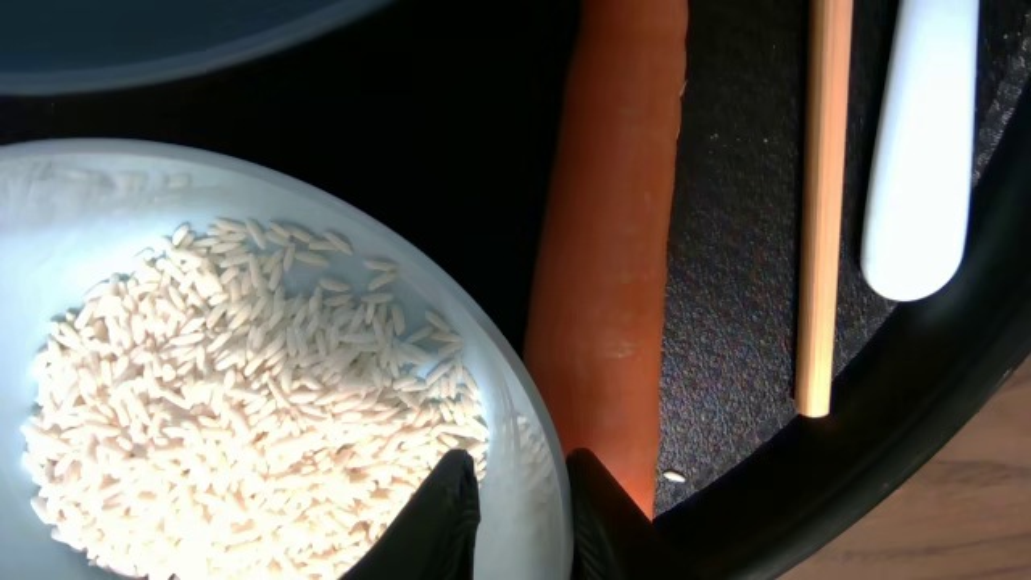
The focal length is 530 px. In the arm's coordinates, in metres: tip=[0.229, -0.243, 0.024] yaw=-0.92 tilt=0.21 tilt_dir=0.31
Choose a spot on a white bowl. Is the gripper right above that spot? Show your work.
White bowl: at (99, 194)
Where the gripper would land: (512, 450)
Gap right in the image ~ -0.075 m
Gap up in the image ~ 0.048 m
Image right, in the arm's axes = (cos(yaw), sin(yaw)) = (cos(-0.92), sin(-0.92)) = (0.606, -0.796)
Image up, in the arm's axes = (-sin(yaw), cos(yaw)) = (0.796, 0.606)
Move = gap right * image right + gap up * image up = -0.075 * (0.606, -0.796) + 0.048 * (0.796, 0.606) = (-0.007, 0.089) m
Goal = tip + move = (0.229, -0.243) + (-0.007, 0.089) = (0.222, -0.154) m
Distance to move = sqrt((-0.007)**2 + 0.089**2) = 0.089 m
Lined up (within 0.02 m)? 0.089 >= 0.02, so no
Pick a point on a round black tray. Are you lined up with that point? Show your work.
Round black tray: at (398, 111)
Where the gripper would land: (512, 450)
Gap right in the image ~ -0.022 m
Gap up in the image ~ 0.065 m
Image right, in the arm's axes = (cos(yaw), sin(yaw)) = (cos(-0.92), sin(-0.92)) = (0.606, -0.796)
Image up, in the arm's axes = (-sin(yaw), cos(yaw)) = (0.796, 0.606)
Move = gap right * image right + gap up * image up = -0.022 * (0.606, -0.796) + 0.065 * (0.796, 0.606) = (0.038, 0.057) m
Goal = tip + move = (0.229, -0.243) + (0.038, 0.057) = (0.267, -0.186) m
Distance to move = sqrt(0.038**2 + 0.057**2) = 0.069 m
Lined up (within 0.02 m)? 0.069 >= 0.02, so no
